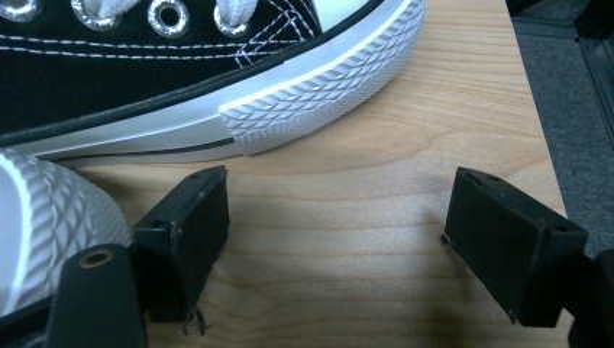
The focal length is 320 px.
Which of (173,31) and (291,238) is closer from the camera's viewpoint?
(173,31)

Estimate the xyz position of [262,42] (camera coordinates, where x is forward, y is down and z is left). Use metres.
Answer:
(0.090, -0.038, 0.013)

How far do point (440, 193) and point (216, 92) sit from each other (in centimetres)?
8.3

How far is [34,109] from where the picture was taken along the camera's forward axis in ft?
0.27

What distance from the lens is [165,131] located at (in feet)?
0.31

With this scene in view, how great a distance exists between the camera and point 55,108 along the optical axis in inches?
3.25

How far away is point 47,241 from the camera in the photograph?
0.207ft

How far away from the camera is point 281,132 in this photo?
0.11m

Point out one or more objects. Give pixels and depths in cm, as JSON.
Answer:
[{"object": "ribbed white toe cap", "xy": [325, 80], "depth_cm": 9.5}]

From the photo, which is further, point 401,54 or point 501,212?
point 401,54

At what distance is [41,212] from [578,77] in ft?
4.32

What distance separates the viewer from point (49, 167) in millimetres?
77

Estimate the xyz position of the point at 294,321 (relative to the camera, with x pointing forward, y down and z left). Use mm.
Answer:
(93, 44, 3)

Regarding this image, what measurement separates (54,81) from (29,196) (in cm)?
3.3

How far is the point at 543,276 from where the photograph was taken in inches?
2.50

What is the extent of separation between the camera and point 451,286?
0.10 meters

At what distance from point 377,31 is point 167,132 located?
2.80 inches

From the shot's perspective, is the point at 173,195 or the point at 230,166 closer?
the point at 173,195
